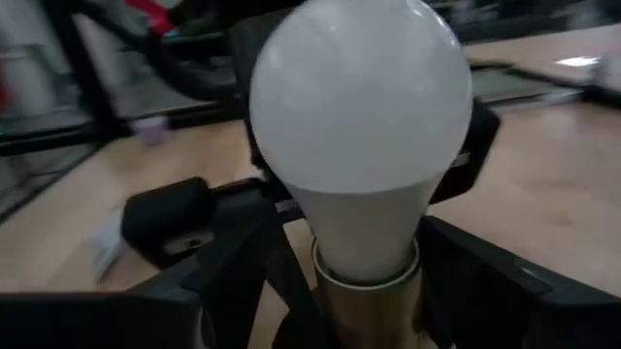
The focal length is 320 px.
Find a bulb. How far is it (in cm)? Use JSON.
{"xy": [361, 93], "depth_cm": 6.5}
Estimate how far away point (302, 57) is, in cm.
6.8
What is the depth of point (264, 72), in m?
0.073
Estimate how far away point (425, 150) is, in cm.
6.8
